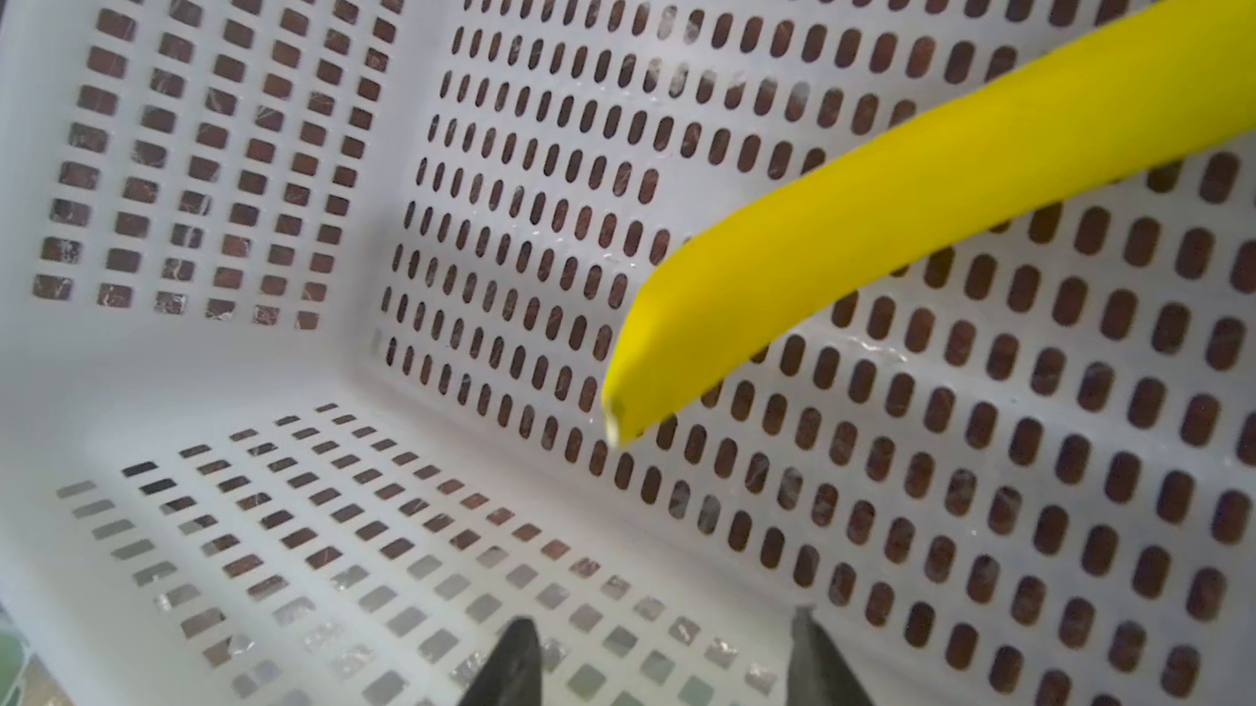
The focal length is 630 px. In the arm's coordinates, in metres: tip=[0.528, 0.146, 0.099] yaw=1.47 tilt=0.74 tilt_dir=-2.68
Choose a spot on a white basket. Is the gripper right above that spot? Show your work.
White basket: pixel (249, 393)
Going straight down, the gripper lands at: (792, 538)
Gap right in the picture: about -0.176 m
Gap up in the picture: about 0.032 m
Picture right, in the arm's axes = (cos(yaw), sin(yaw)) = (cos(1.47), sin(1.47)) = (0.101, 0.995)
Picture up, in the arm's axes = (-sin(yaw), cos(yaw)) = (-0.995, 0.101)
Move = gap right * picture right + gap up * picture up = -0.176 * (0.101, 0.995) + 0.032 * (-0.995, 0.101) = (-0.050, -0.172) m
Target = tip + move = (0.528, 0.146) + (-0.050, -0.172) = (0.478, -0.026) m
Distance to move = sqrt((-0.050)^2 + (-0.172)^2) = 0.179 m
Lined up (within 0.02 m)? 0.179 >= 0.02, so no
